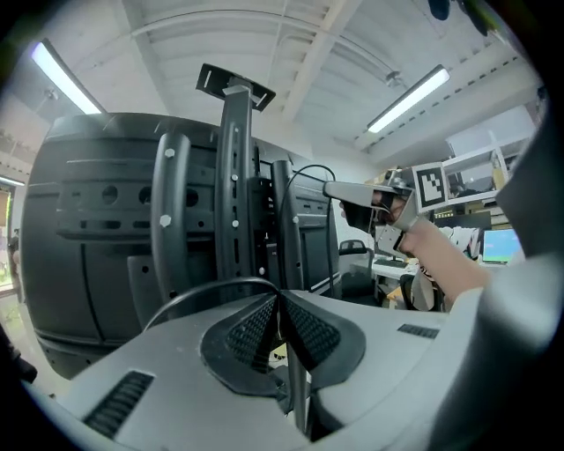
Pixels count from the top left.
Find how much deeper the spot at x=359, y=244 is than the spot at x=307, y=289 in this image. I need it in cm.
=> 107cm
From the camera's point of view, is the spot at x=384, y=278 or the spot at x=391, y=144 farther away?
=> The spot at x=391, y=144
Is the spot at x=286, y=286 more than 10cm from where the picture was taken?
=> Yep
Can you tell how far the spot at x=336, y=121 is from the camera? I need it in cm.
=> 174cm
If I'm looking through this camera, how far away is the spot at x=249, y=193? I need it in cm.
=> 27cm
